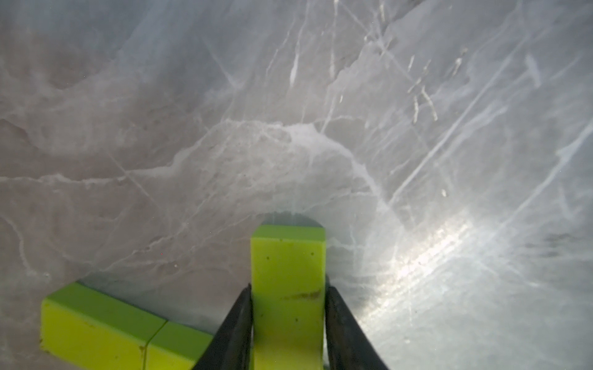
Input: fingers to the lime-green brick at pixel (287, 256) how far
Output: Approx. 2.7 centimetres.
